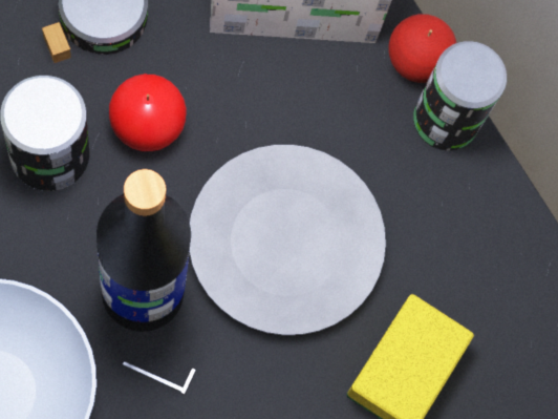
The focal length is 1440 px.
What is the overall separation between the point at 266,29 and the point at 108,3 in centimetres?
15.6

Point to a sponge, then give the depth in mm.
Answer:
(410, 365), 1304 mm

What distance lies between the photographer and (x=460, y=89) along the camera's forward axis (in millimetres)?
1301

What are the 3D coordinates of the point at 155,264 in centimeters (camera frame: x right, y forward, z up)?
(-9.7, 114.3, -4.3)

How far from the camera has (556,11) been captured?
185.0 centimetres

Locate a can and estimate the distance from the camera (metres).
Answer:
(45,132), 1.265 metres

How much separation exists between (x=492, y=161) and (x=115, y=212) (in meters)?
0.443

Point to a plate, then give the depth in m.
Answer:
(286, 239), 1.367 m

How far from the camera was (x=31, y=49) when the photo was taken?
1.405 m

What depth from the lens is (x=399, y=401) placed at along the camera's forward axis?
1.293 meters

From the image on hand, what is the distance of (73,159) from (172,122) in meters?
0.098

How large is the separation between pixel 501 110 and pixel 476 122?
82.7 centimetres

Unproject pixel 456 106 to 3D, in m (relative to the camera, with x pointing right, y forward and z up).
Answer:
(0.162, 1.306, 0.093)

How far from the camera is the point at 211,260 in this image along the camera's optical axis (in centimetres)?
134.4

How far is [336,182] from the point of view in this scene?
137.9 cm

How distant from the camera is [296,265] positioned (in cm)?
136.0

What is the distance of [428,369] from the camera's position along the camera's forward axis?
1304 mm
